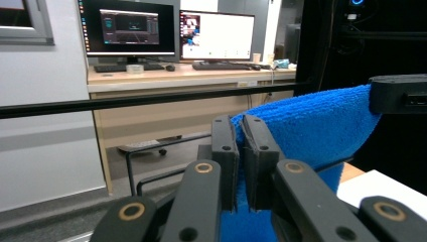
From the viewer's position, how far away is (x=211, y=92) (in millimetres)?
1110

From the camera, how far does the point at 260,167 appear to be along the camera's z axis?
0.077m

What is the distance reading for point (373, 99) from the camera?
0.161 metres

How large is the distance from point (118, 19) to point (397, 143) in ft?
6.123

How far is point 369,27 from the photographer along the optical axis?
1.297 m

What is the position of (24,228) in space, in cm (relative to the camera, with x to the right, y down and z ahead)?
(-98.2, 55.6, 112.9)

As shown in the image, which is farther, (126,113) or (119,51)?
(119,51)

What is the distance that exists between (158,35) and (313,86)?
1.154 m

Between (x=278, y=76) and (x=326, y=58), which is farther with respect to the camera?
(x=278, y=76)

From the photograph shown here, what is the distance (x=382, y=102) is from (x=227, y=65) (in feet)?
5.458

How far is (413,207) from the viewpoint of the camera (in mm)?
529

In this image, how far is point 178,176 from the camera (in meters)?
1.596

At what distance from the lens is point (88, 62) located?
1.518 m

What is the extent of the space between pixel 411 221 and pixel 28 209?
160.1 cm

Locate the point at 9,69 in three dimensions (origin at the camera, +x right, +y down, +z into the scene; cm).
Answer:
(-89.3, -22.8, 95.0)

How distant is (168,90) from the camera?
1.340 m

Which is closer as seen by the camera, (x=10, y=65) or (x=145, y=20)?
(x=10, y=65)
